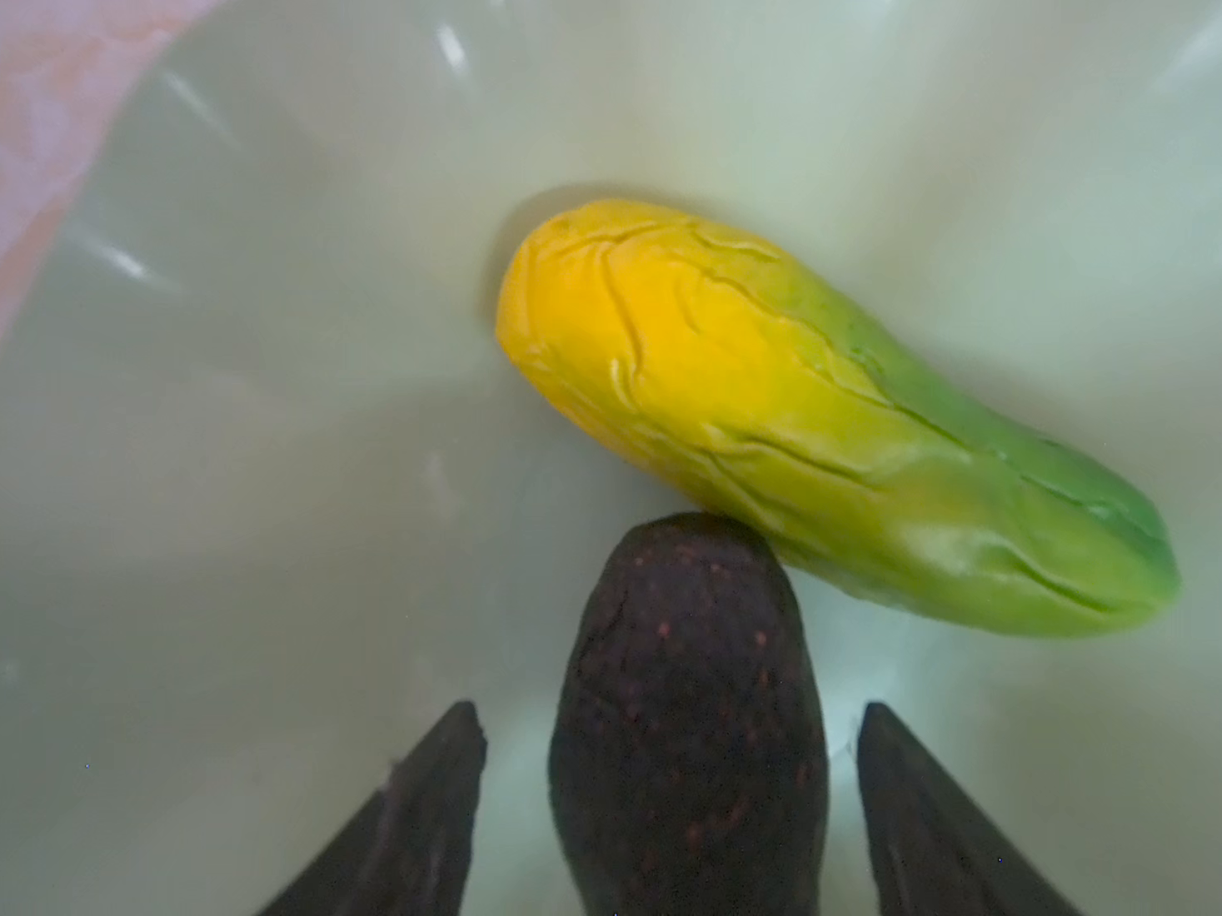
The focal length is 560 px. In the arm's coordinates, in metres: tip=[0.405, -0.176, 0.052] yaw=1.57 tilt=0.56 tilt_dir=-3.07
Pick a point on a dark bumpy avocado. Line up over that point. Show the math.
Dark bumpy avocado: pixel (686, 696)
Going straight down, the gripper lands at: (661, 738)
Gap right in the image ≈ 0.004 m
Gap up in the image ≈ 0.012 m
Image right, in the arm's axes = (cos(yaw), sin(yaw)) = (cos(1.57), sin(1.57)) = (0.001, 1.000)
Image up, in the arm's axes = (-sin(yaw), cos(yaw)) = (-1.000, 0.001)
Move = gap right * image right + gap up * image up = 0.004 * (0.001, 1.000) + 0.012 * (-1.000, 0.001) = (-0.012, 0.004) m
New position = tip + move = (0.405, -0.176) + (-0.012, 0.004) = (0.393, -0.172) m
Length of the move = sqrt((-0.012)^2 + 0.004^2) = 0.013 m
Lined up already (within 0.02 m)? 0.013 < 0.02, so yes
